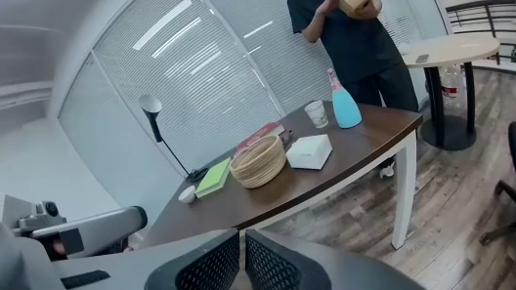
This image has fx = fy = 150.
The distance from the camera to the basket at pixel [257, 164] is 408 mm.
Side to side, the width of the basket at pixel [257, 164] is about 170 mm.
